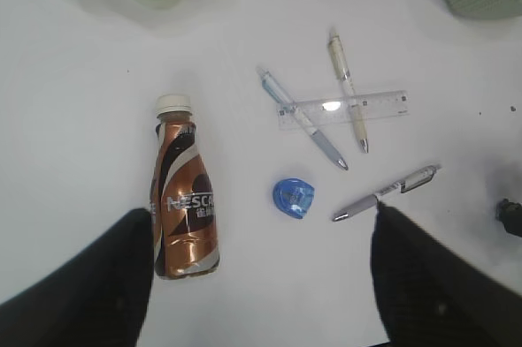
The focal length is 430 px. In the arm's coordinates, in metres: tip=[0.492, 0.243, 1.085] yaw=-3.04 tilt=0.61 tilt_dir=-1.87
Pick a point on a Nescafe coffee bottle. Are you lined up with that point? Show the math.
Nescafe coffee bottle: pixel (182, 214)
Going straight down, the gripper lands at: (176, 215)
Gap right in the image ≈ 0.005 m
Gap up in the image ≈ 0.001 m
Image right, in the arm's axes = (cos(yaw), sin(yaw)) = (cos(-3.04), sin(-3.04)) = (-0.995, -0.101)
Image up, in the arm's axes = (-sin(yaw), cos(yaw)) = (0.101, -0.995)
Move = gap right · image right + gap up · image up = 0.005 · (-0.995, -0.101) + 0.001 · (0.101, -0.995) = (-0.005, -0.002) m
New position = tip + move = (0.492, 0.243) + (-0.005, -0.002) = (0.487, 0.241) m
Distance to move = √((-0.005)² + (-0.002)²) = 0.005 m
Lined up (within 0.02 m)? 0.005 < 0.02, so yes
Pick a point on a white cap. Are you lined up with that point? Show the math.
White cap: pixel (169, 102)
Going straight down, the gripper lands at: (176, 215)
Gap right in the image ≈ -0.010 m
Gap up in the image ≈ 0.102 m
Image right, in the arm's axes = (cos(yaw), sin(yaw)) = (cos(-3.04), sin(-3.04)) = (-0.995, -0.101)
Image up, in the arm's axes = (-sin(yaw), cos(yaw)) = (0.101, -0.995)
Move = gap right · image right + gap up · image up = -0.010 · (-0.995, -0.101) + 0.102 · (0.101, -0.995) = (0.020, -0.100) m
New position = tip + move = (0.492, 0.243) + (0.020, -0.100) = (0.512, 0.143) m
Distance to move = √(0.020² + (-0.100)²) = 0.102 m
Lined up (within 0.02 m)? 0.102 ≥ 0.02, so no
